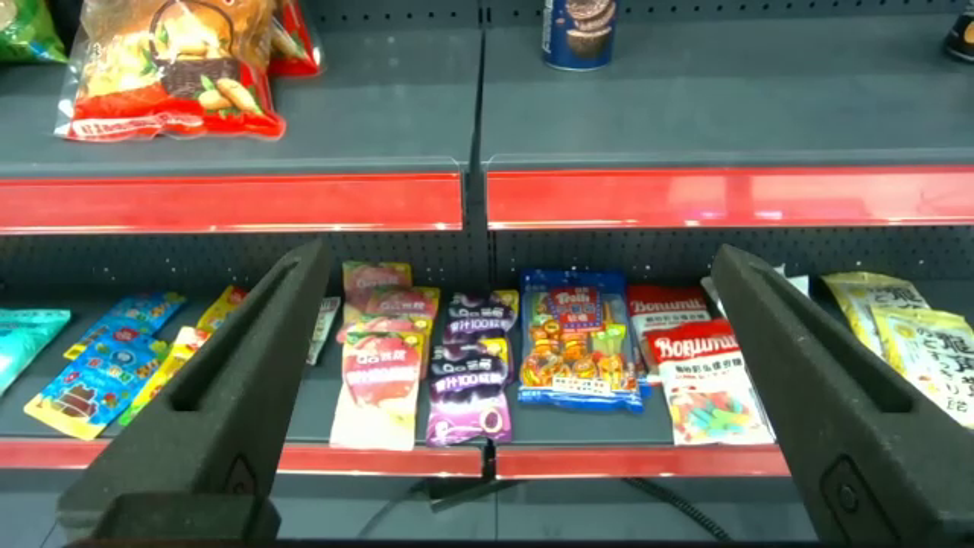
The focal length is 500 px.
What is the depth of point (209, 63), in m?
0.372
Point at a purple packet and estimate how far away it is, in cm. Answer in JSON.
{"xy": [467, 366], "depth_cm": 69.1}
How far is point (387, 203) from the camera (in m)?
0.347
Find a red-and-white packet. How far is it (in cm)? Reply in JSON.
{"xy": [716, 405], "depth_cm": 63.7}
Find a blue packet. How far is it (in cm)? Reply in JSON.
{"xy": [580, 373], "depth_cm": 65.9}
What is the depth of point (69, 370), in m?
0.714
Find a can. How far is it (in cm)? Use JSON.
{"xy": [583, 50], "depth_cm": 44.6}
